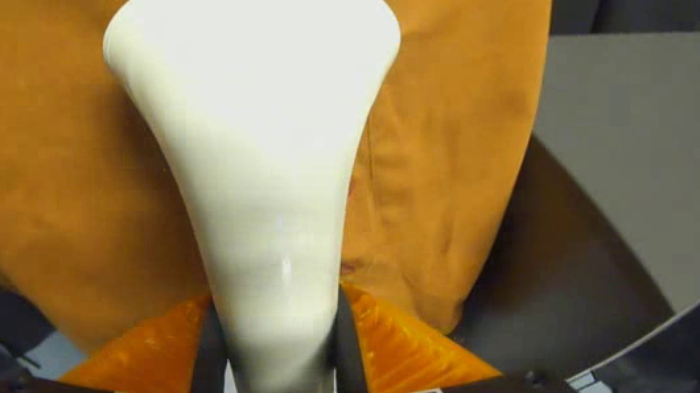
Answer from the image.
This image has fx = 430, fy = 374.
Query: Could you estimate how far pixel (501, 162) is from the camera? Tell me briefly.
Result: From the lens, pixel (501, 162) is about 26.3 centimeters away.
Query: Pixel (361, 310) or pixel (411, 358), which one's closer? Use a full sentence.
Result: When pixel (411, 358) and pixel (361, 310) are compared by distance to the camera, the closer is pixel (411, 358).
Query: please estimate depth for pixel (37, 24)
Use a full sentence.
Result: The estimated depth of pixel (37, 24) from the camera is 12.7 centimeters.
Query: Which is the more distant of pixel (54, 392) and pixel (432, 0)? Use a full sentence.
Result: Checking pixel (54, 392) against pixel (432, 0), the farther from the camera turns out to be pixel (432, 0).
